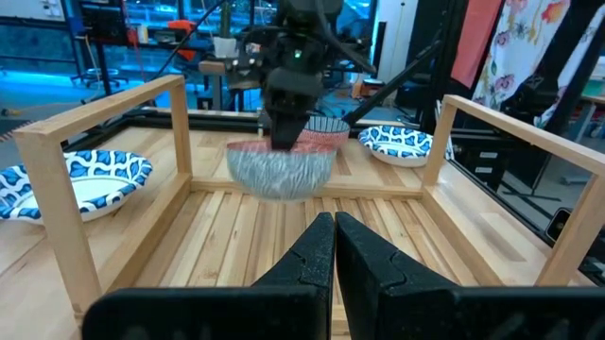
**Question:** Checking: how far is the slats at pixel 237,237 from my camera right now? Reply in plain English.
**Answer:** About 37.4cm from the camera.

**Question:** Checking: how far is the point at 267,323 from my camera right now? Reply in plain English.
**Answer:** About 3.6cm from the camera.

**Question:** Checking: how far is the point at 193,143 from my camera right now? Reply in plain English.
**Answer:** About 65.3cm from the camera.

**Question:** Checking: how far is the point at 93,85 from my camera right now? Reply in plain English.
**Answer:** About 437.6cm from the camera.

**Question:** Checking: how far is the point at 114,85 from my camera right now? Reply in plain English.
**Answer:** About 436.8cm from the camera.

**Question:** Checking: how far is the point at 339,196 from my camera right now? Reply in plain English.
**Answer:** About 48.4cm from the camera.

